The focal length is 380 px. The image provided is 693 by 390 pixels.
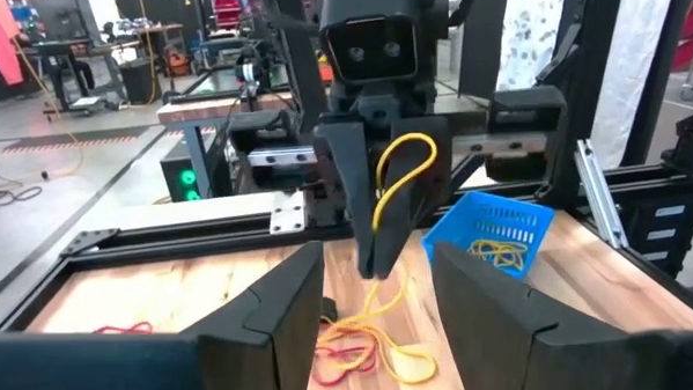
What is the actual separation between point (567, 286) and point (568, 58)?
29.1cm

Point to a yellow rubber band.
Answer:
(399, 168)

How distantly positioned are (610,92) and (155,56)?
5.26 metres

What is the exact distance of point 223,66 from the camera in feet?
7.26

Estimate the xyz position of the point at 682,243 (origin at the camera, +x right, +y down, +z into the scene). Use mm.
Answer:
(550, 80, 605)

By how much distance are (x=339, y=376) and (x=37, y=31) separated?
20.151ft

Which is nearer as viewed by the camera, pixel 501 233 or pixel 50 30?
pixel 501 233

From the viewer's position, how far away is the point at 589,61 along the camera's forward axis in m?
0.48

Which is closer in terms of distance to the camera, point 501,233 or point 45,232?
point 501,233

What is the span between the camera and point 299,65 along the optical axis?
0.48 m

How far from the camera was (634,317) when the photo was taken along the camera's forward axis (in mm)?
377

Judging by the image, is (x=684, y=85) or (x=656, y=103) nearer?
(x=656, y=103)

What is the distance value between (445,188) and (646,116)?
2.56 metres

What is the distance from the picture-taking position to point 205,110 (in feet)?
4.74

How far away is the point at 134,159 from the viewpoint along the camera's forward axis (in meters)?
3.45

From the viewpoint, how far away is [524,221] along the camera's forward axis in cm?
48.9

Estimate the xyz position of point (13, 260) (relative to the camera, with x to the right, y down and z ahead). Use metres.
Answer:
(-1.907, 0.378, 2.134)

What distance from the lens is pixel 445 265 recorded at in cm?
9.3
